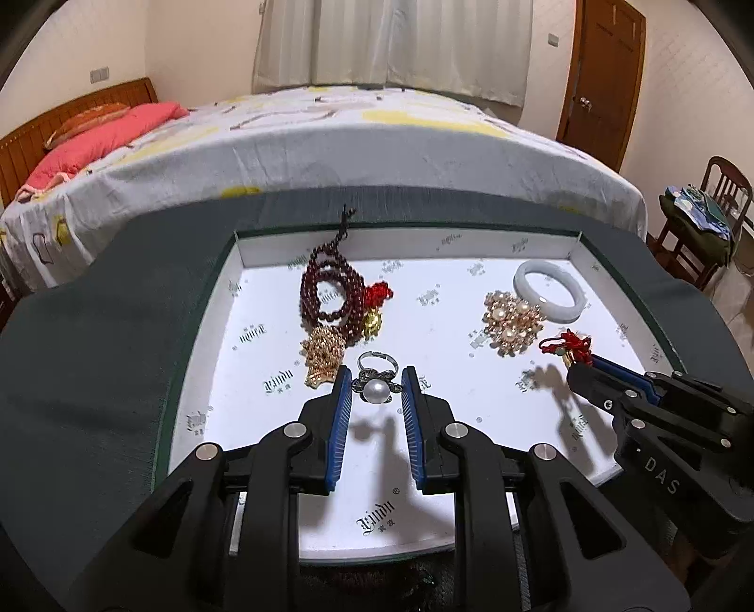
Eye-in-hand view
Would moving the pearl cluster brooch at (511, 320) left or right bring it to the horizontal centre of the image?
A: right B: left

B: left

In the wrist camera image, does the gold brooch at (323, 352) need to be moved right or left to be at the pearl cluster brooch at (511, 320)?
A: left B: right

B: right

